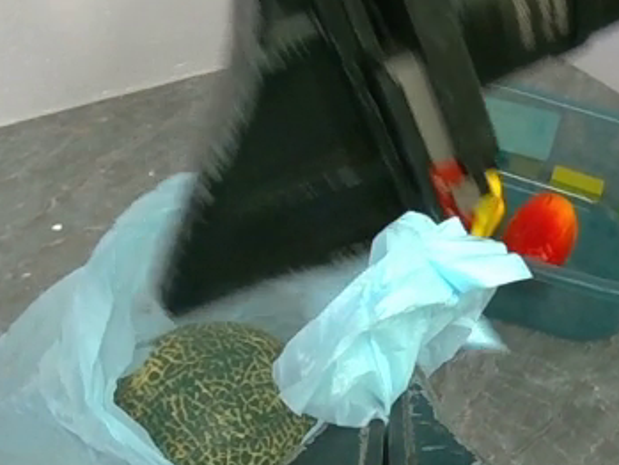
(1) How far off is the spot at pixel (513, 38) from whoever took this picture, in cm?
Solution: 19.2
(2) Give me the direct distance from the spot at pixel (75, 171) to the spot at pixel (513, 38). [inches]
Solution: 21.5
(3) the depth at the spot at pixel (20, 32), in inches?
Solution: 27.2
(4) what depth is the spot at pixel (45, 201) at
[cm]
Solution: 64.7
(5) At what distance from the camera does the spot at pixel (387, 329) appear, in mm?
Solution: 117
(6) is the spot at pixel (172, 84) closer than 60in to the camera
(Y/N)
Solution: Y
